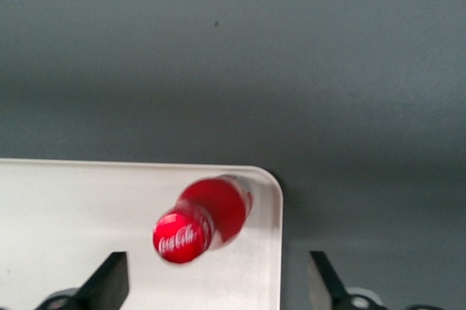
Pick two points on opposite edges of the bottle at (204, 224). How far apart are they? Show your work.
Actual size ≈ 5.3 cm
Edges: (187, 187), (215, 248)
Size in the image = √((215 − 187)² + (248 − 187)²) = 67 px
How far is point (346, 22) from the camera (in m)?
0.34
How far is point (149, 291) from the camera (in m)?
0.34
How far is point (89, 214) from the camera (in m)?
0.35
